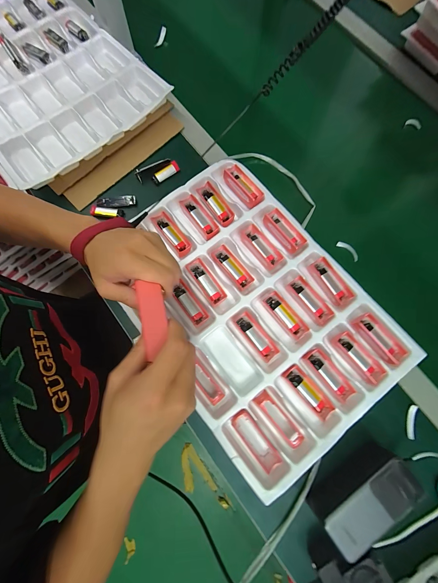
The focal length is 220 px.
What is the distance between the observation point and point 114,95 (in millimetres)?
447

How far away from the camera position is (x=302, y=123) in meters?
0.675

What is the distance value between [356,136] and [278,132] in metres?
0.232

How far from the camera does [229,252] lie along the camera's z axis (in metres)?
0.373

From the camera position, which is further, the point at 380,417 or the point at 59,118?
the point at 59,118

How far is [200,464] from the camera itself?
0.936m

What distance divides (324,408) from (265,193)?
0.358 m

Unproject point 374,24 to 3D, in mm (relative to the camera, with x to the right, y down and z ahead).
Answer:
(335, -574, 533)

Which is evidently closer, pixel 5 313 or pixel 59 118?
pixel 5 313

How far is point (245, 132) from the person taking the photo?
71.6 cm

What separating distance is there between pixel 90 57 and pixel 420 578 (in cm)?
98.9

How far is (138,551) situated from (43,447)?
1.153 m

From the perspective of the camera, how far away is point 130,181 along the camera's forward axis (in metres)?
0.420

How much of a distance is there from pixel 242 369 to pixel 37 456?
0.256 meters

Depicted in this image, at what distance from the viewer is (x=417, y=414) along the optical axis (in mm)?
326

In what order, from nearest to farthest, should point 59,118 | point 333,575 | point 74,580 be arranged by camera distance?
1. point 74,580
2. point 333,575
3. point 59,118

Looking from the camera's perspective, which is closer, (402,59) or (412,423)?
(412,423)

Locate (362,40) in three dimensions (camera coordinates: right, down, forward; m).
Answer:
(0.310, -0.541, 0.532)

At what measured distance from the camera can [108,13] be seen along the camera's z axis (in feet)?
1.733

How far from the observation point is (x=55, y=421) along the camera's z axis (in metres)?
0.214

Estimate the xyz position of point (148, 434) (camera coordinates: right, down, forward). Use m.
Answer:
(-0.057, 0.116, 0.169)

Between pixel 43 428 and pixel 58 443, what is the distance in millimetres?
28

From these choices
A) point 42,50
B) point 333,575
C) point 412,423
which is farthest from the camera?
point 42,50
